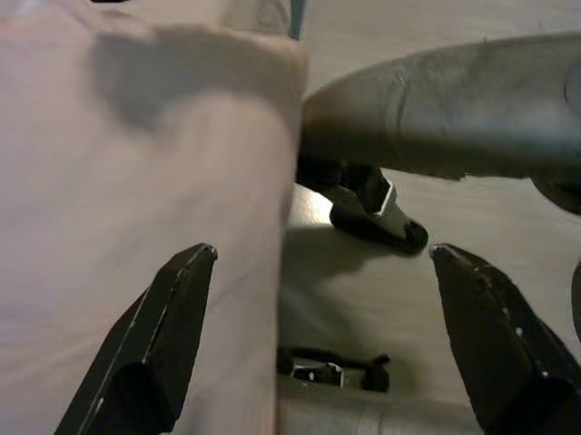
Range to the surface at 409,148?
The distance between the lens and the surface at 409,148 is 293 mm.
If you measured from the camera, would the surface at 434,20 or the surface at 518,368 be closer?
Of the two, the surface at 434,20 and the surface at 518,368, the one nearest the camera is the surface at 518,368.
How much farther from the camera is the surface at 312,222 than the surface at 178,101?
The additional distance from the camera to the surface at 312,222, beyond the surface at 178,101, is 557 mm.
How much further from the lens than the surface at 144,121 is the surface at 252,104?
The range offset of the surface at 252,104 beyond the surface at 144,121 is 49 mm.
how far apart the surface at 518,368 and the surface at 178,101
The real-world distance between the surface at 518,368 and the surface at 178,101 is approximately 236 mm.
